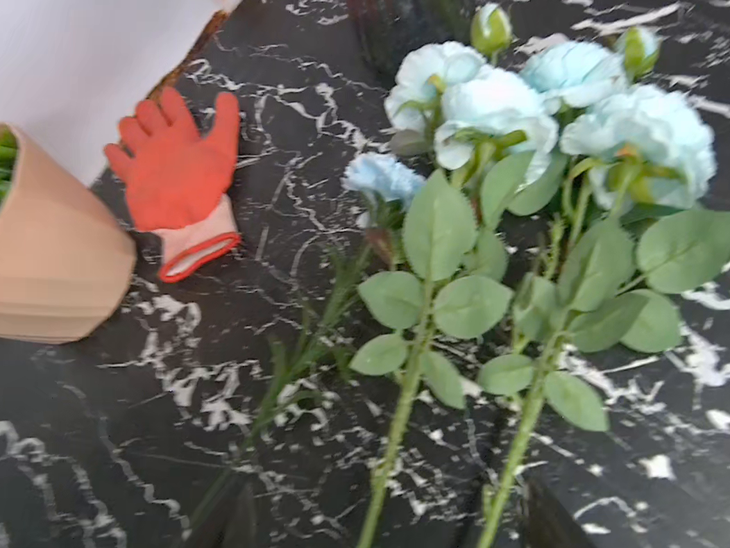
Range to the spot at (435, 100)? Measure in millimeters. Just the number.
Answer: 308
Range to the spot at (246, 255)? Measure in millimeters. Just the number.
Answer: 372
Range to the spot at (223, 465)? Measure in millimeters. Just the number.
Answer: 313
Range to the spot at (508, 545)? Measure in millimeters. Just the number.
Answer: 244
